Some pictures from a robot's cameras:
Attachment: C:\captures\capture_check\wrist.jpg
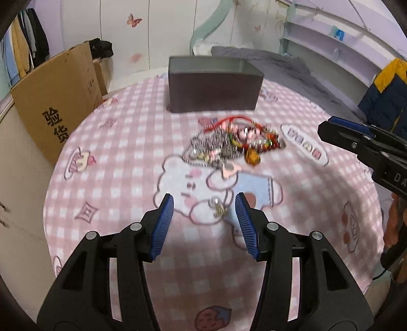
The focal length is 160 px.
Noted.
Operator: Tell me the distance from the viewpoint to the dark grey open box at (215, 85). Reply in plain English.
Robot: Roughly 20.4cm.
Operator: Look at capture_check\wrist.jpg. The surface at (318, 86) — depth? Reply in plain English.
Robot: About 95.2cm.
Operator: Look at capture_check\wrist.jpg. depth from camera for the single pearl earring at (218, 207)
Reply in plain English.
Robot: 14.1cm, roughly.
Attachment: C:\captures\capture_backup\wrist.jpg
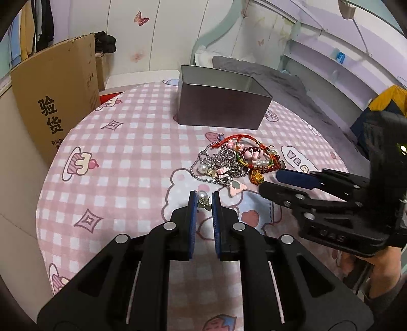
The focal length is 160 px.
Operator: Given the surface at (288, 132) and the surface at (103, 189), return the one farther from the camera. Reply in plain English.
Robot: The surface at (288, 132) is the farther one.
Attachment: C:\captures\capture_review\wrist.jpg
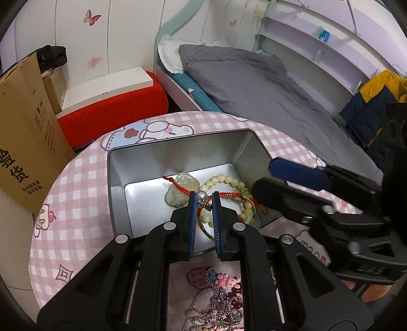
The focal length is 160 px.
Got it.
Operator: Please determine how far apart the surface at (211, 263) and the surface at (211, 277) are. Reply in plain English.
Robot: That's roughly 1.6cm.
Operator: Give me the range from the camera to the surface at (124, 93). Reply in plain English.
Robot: Roughly 83.5cm from the viewpoint.
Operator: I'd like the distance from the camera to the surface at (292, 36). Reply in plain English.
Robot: Depth: 102.1cm.
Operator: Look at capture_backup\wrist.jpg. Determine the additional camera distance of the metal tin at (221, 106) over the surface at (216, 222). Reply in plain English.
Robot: That's about 13.3cm.
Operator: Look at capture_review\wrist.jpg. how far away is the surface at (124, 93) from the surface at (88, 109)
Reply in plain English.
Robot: About 25.2cm, straight-line.
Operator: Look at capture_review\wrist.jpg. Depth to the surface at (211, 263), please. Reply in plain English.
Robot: Approximately 13.2cm.
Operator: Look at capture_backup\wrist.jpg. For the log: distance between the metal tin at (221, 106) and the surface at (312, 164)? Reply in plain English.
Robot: About 19.5cm.
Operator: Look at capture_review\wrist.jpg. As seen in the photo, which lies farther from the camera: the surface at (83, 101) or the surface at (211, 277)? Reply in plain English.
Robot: The more distant is the surface at (83, 101).
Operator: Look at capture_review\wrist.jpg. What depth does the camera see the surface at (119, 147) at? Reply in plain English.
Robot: Looks like 11.4cm.
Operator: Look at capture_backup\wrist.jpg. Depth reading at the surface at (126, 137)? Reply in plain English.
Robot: I'd say 19.2cm.
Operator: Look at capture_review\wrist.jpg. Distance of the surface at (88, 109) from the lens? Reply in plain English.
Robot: About 70.7cm.
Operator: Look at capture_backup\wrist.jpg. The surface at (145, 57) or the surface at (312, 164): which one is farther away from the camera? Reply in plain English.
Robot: That would be the surface at (145, 57).
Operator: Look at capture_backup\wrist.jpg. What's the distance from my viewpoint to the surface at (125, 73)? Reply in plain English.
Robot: 109.6cm from the camera.
